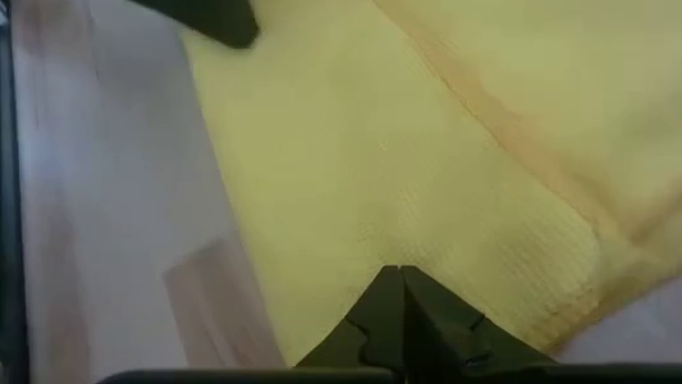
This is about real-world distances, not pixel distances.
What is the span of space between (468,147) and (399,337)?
2.93 inches

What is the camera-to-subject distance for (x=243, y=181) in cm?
15.0

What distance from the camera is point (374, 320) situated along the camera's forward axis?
0.234ft

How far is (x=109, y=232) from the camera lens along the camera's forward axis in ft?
0.546

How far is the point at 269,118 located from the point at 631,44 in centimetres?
12.4

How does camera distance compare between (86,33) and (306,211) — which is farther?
(86,33)

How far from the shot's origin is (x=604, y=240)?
9.9 cm

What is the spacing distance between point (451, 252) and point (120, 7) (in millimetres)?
270

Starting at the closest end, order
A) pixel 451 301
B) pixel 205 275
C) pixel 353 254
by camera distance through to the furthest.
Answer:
1. pixel 451 301
2. pixel 353 254
3. pixel 205 275

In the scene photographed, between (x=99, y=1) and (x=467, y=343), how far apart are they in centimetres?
32.5

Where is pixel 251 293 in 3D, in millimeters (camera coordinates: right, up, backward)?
(-28, -32, -130)

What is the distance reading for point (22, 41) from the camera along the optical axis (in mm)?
293

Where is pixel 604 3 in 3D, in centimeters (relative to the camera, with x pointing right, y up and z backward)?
(8.9, 6.3, -13.7)

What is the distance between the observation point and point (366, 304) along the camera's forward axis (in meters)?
0.079

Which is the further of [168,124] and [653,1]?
[168,124]

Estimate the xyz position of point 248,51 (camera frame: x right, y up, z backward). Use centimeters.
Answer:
(-4.0, 6.2, -18.7)

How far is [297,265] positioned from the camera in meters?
0.124

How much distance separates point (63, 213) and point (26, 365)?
6.4cm

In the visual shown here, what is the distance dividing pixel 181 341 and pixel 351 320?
0.268ft

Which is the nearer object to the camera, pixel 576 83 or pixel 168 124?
pixel 576 83

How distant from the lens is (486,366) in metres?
0.056

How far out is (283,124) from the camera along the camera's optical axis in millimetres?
157

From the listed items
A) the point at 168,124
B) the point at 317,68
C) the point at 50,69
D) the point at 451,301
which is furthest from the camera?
the point at 50,69
